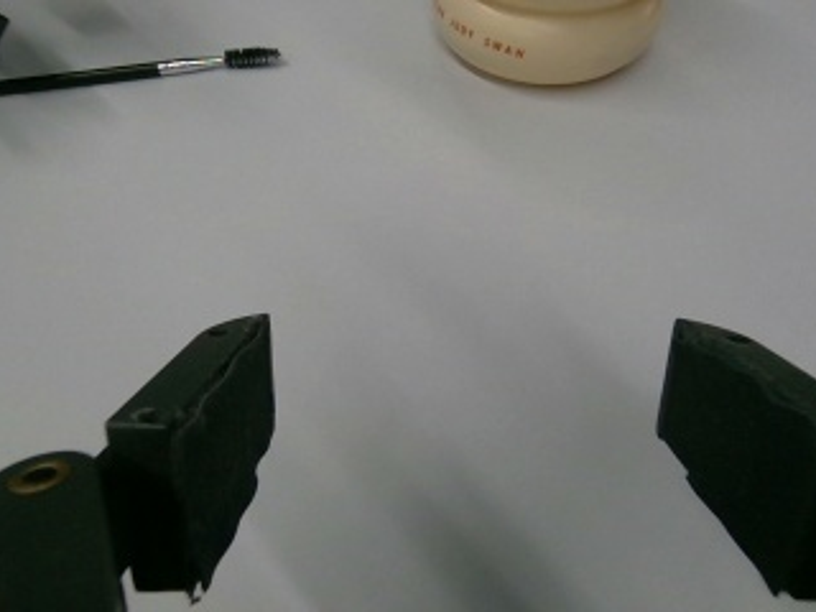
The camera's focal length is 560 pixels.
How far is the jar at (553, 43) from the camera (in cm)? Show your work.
Actual size ≈ 8.8 cm
Edge pixels: (444, 43), (651, 43)
Size in pixels = 651 − 444 = 207 px
Depth = focal length × actual size ÷ size in pixels = 560 × 8.8 ÷ 207 = 23.8 cm
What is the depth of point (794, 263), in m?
0.183
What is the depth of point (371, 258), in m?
0.191
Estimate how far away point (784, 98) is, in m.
0.230
